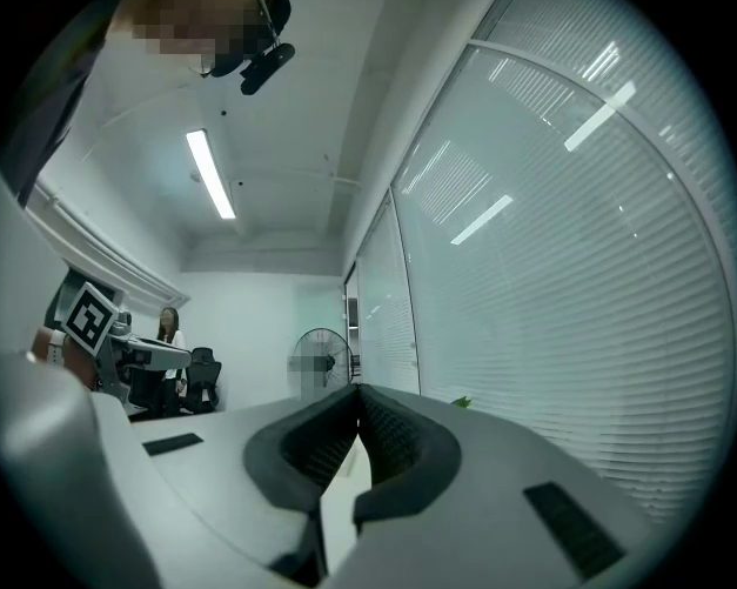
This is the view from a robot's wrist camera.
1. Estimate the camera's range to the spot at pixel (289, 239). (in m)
around 3.10m
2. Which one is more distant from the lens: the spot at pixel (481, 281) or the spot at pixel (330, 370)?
the spot at pixel (330, 370)
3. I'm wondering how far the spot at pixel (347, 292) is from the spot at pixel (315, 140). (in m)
around 2.26m
